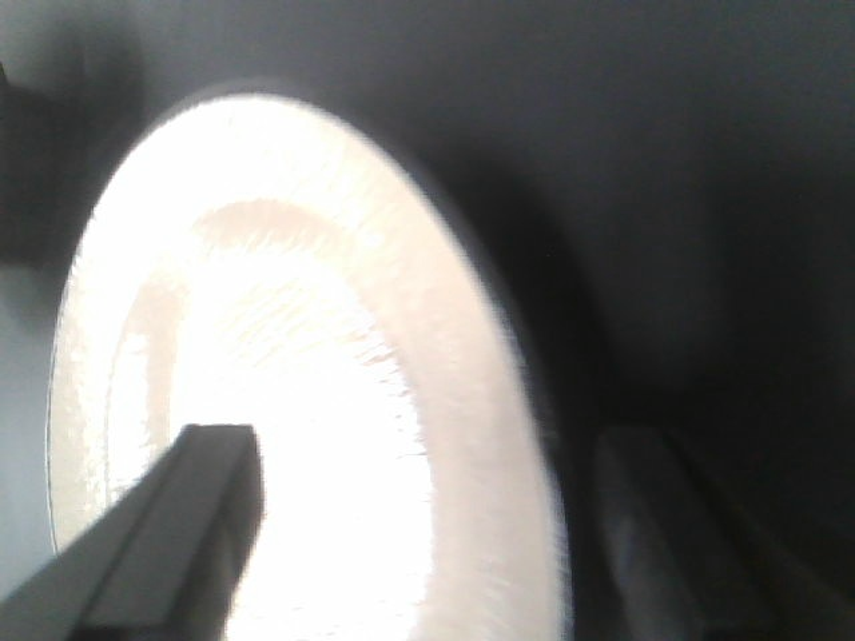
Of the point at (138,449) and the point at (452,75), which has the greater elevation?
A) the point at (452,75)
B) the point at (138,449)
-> B
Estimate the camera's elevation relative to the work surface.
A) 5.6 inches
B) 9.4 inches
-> A
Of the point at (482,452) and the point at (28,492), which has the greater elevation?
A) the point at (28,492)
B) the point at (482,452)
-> B
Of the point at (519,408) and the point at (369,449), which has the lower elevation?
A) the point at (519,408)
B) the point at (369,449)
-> B
